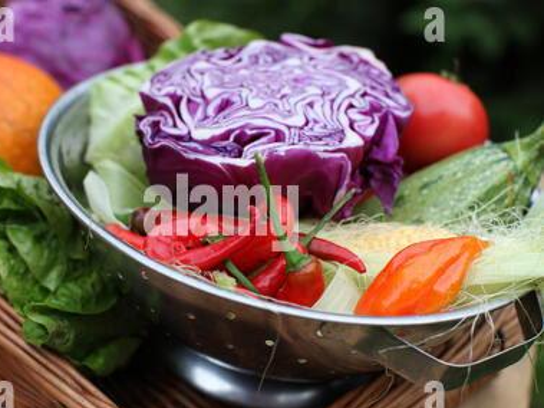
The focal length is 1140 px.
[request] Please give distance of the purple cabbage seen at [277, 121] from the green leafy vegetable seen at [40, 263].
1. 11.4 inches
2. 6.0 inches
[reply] 2. 6.0 inches
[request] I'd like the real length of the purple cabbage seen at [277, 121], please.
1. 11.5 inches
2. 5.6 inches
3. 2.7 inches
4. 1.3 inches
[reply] 2. 5.6 inches
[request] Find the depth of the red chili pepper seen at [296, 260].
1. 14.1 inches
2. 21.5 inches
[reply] 2. 21.5 inches
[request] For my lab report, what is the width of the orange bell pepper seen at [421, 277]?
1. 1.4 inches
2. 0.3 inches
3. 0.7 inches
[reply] 1. 1.4 inches
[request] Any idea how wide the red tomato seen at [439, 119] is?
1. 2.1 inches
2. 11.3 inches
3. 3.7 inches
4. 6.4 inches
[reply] 1. 2.1 inches
